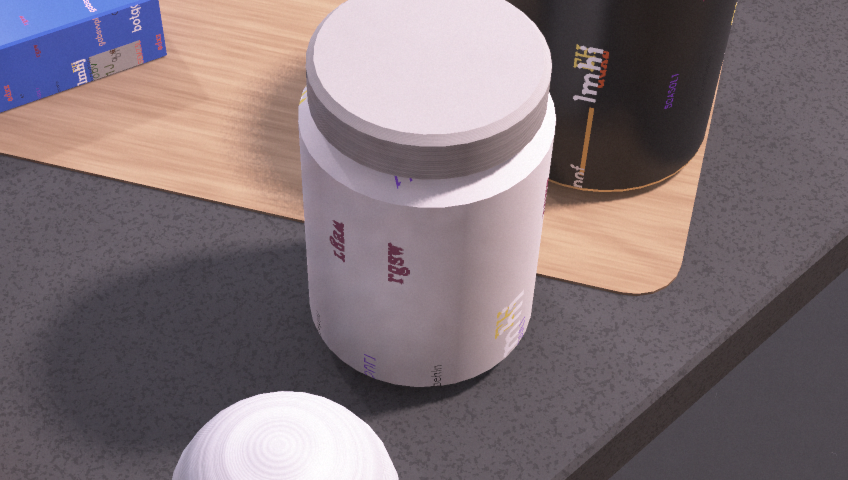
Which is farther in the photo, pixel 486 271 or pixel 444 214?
pixel 486 271

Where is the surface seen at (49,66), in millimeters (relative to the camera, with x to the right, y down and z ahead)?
(-124, -57, 464)

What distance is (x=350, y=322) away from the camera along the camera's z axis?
0.379 meters

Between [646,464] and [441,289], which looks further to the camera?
[646,464]

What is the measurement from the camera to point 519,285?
0.377 metres

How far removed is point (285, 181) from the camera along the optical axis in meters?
0.449

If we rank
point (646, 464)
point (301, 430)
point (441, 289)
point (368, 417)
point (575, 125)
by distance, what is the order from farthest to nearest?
point (646, 464) > point (575, 125) > point (368, 417) > point (441, 289) > point (301, 430)

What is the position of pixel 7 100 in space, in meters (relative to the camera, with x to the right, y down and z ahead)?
(-0.138, -0.046, 0.464)

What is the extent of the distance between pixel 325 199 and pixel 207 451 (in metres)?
0.069

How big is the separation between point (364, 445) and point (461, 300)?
0.175 ft

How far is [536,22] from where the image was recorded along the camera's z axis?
0.405m

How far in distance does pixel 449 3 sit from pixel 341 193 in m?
0.056

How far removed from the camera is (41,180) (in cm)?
44.9

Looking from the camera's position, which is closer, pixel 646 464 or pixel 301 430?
pixel 301 430

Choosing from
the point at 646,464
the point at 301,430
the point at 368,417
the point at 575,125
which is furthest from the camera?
the point at 646,464

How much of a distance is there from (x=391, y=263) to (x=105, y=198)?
132mm

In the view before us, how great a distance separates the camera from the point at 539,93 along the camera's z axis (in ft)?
1.097

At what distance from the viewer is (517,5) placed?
0.409 m

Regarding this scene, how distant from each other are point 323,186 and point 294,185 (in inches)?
4.04

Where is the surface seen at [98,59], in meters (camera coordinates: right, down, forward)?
(-0.110, -0.061, 0.472)

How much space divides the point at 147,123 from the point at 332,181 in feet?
0.472

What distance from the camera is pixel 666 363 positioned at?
40.7 cm

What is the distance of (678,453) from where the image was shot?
139.0 centimetres
